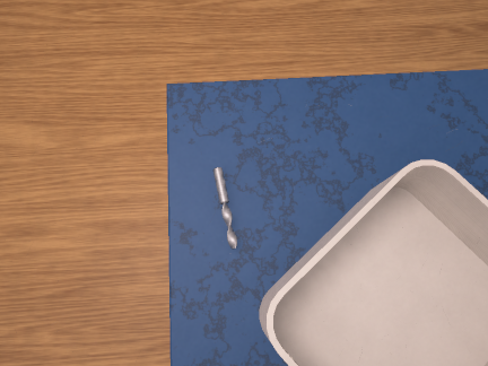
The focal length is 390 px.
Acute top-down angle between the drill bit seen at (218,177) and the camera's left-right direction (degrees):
78
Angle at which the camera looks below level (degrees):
76
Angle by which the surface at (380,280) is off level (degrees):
0
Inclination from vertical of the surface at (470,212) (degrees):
0
